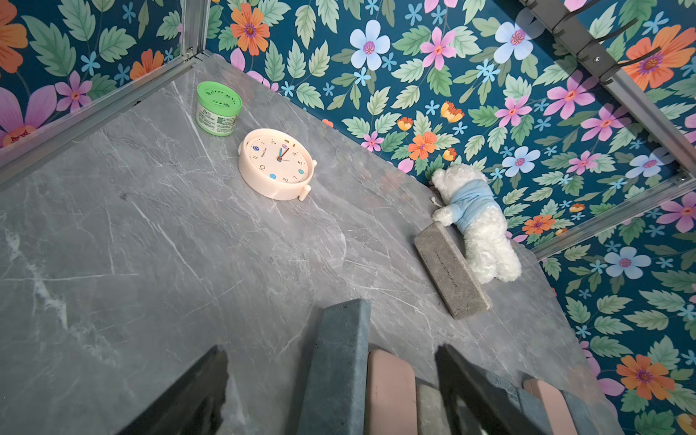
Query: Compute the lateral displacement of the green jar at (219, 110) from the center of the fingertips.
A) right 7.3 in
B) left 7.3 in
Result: B)
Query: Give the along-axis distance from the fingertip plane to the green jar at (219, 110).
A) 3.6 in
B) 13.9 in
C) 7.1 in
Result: B)
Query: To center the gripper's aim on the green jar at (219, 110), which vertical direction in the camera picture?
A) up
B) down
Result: A)
